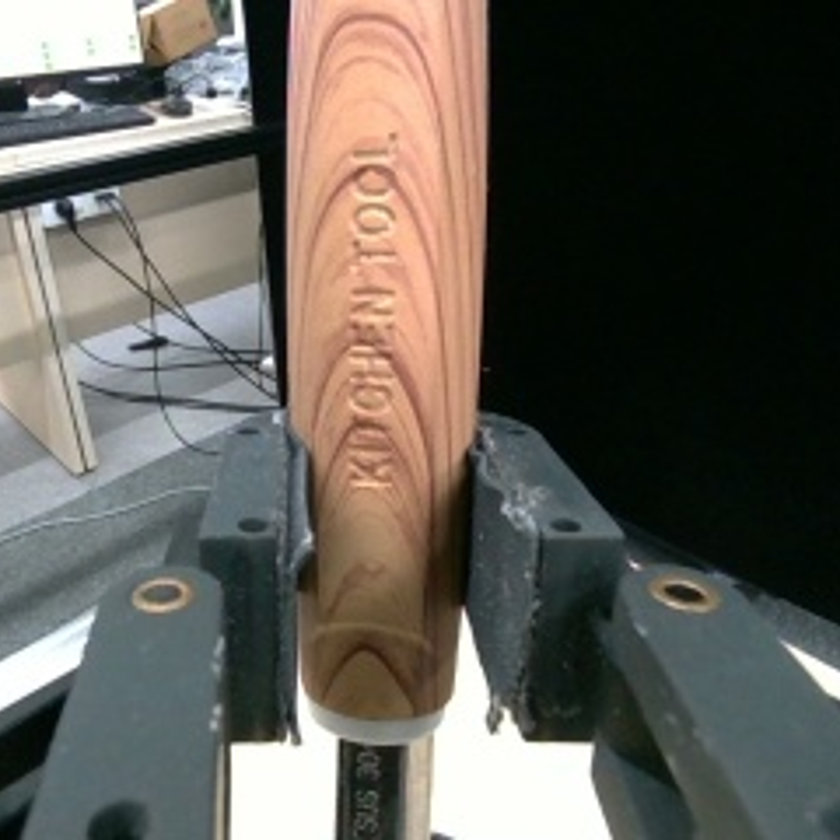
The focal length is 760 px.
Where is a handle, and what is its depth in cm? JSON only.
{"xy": [390, 113], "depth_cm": 8.9}
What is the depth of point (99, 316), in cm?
166.6
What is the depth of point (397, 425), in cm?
9.5
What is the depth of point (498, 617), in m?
0.089
